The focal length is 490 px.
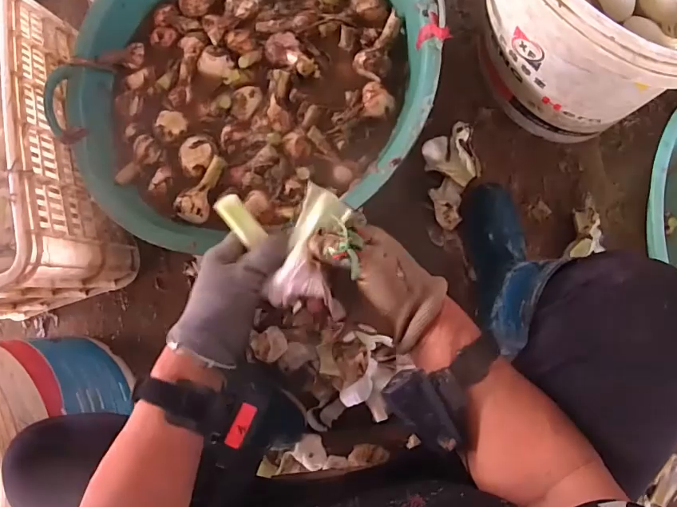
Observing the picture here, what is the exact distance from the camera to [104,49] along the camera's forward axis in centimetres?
66.7

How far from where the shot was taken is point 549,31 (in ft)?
1.381

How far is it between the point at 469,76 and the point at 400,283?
0.467 metres

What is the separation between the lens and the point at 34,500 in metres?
0.371

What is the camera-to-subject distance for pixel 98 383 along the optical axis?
64.2 cm

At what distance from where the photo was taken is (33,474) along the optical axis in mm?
373

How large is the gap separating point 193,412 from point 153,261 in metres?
0.489

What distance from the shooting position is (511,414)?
32.7 cm

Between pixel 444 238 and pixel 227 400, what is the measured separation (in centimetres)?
41.7

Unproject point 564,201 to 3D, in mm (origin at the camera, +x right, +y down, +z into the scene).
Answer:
(340, -75, 677)

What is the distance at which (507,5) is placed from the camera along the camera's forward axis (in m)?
0.474

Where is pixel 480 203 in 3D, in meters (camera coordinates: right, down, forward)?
(0.197, -0.068, 0.657)

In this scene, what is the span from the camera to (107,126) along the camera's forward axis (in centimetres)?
65.9

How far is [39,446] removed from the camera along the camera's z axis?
0.377 meters

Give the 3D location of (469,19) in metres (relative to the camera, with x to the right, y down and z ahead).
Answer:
(0.225, -0.366, 0.705)
